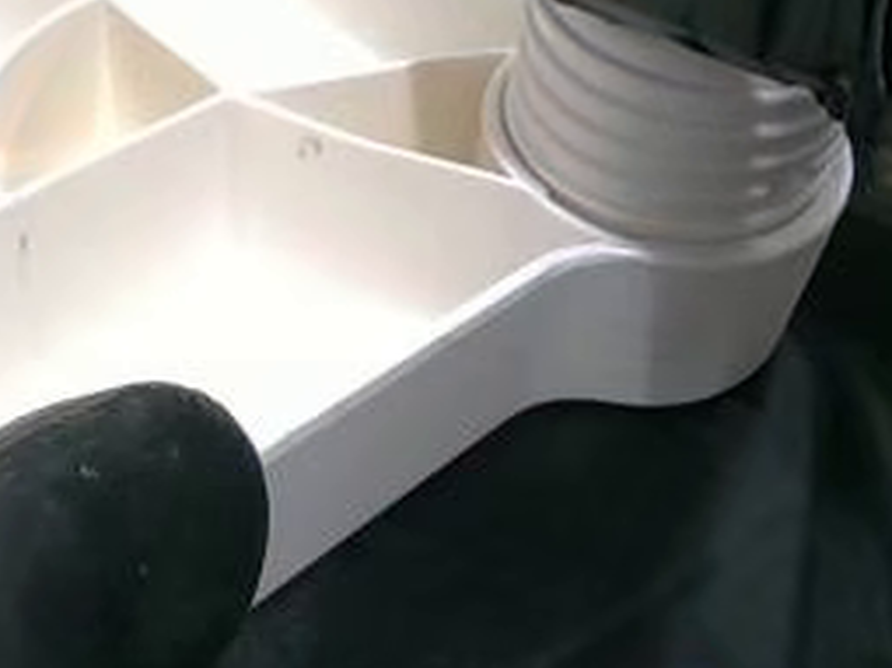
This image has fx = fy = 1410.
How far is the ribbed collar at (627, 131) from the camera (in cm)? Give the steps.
Actual size ≈ 4.8 cm
Endpoints: (495, 81), (818, 205)
Size in the image = √((818 - 495)² + (205 - 81)²) = 346 px
Depth = focal length · actual size / size in the image = 1410 · 4.8 / 346 = 19.6 cm
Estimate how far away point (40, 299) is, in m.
0.176
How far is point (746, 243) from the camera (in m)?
0.193
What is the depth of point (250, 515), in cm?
9.6
